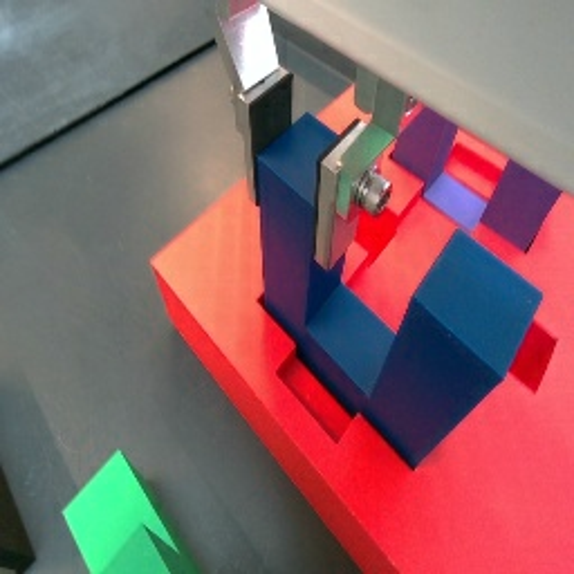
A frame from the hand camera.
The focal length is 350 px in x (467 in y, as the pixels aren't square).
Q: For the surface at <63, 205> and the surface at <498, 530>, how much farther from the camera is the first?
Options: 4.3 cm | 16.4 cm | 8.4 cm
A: 16.4 cm
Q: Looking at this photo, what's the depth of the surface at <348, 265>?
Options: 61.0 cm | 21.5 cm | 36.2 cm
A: 21.5 cm
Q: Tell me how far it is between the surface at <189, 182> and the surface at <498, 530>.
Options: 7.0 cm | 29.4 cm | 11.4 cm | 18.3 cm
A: 29.4 cm
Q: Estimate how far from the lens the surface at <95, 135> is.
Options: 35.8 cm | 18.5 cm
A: 35.8 cm
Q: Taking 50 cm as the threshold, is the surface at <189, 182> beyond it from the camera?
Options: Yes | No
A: No
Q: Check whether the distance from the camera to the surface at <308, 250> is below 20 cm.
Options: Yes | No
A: Yes
